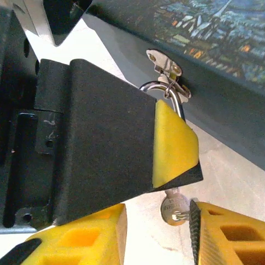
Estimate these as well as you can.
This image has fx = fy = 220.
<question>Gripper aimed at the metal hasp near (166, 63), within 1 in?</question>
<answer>No</answer>
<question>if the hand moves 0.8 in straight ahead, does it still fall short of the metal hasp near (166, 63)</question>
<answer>Yes</answer>
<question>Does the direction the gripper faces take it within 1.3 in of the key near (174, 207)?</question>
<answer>Yes</answer>
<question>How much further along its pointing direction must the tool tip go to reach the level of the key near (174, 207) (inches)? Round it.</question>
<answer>1</answer>
